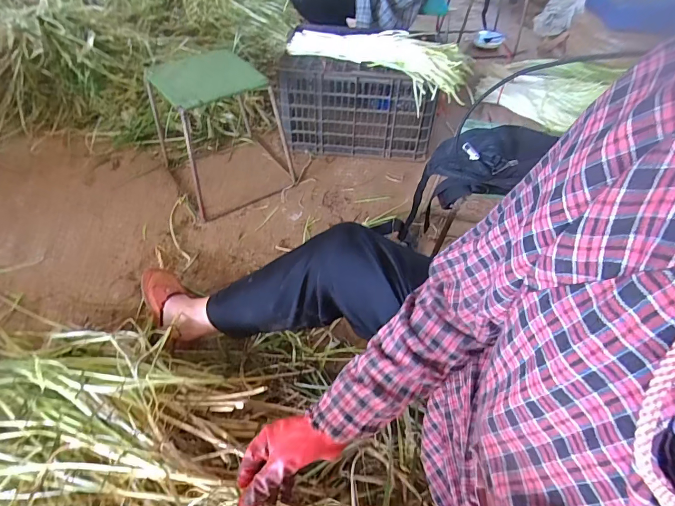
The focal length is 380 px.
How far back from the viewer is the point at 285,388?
0.684m

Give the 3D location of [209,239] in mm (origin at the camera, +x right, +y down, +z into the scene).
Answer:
(-335, -35, 1000)

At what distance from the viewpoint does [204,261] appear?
3.106ft

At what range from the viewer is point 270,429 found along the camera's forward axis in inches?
17.45

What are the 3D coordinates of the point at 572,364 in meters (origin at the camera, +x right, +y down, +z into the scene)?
(0.125, 0.059, 0.203)

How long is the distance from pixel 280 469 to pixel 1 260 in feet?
3.100

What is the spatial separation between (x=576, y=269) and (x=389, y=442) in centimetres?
54.5

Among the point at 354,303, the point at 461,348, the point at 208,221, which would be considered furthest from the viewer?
the point at 208,221

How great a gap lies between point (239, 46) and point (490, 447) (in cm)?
185.6

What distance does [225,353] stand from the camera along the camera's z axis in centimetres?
75.0

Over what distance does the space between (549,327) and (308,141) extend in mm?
1096

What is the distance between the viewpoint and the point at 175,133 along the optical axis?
1301mm

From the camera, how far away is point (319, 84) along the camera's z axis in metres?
1.095

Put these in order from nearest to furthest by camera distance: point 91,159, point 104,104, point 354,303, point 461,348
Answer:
point 461,348
point 354,303
point 91,159
point 104,104

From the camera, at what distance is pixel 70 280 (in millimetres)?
900

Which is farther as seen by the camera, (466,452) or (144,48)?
(144,48)

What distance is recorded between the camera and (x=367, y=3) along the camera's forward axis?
4.130 ft

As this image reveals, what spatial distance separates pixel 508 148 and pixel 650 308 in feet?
1.754

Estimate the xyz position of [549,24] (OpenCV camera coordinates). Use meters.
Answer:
(0.976, -1.050, 1.763)

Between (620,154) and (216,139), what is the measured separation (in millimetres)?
1278

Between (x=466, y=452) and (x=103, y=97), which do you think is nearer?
(x=466, y=452)

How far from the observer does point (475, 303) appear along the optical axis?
36.4cm

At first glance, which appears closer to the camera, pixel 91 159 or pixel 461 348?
pixel 461 348
